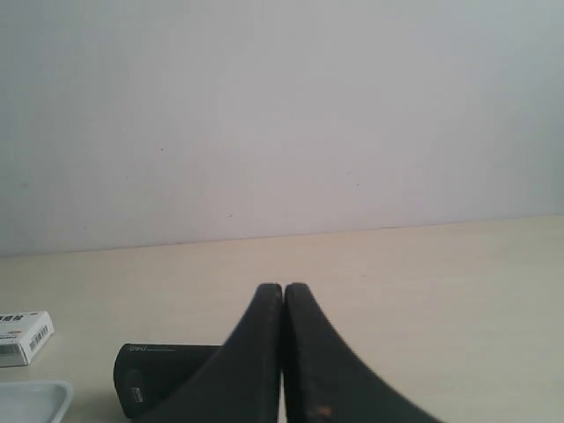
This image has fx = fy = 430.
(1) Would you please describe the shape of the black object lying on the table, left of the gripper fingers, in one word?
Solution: Cylindrical
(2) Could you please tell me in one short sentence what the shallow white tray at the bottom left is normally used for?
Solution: It is normally used for holding or carrying items.
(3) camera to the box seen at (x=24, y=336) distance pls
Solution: About 476 mm
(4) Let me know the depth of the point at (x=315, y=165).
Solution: About 675 mm
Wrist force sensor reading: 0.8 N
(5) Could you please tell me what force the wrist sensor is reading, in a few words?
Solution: It reads 0.8 N.
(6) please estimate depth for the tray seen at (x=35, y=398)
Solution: About 411 mm
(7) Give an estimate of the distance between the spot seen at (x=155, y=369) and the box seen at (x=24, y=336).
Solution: About 226 mm
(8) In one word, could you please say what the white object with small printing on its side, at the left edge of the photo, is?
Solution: Box
